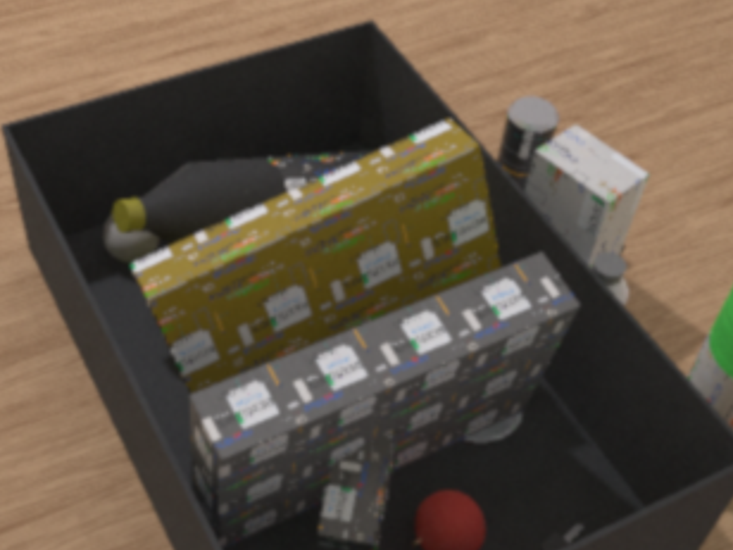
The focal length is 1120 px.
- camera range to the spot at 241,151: 122.0 cm
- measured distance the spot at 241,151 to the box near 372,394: 47.9 cm
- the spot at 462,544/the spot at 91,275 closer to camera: The spot at 462,544
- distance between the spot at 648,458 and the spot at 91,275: 57.6 cm
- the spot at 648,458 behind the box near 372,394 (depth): 16.4 cm
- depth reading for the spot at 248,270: 89.3 cm
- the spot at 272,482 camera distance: 86.4 cm
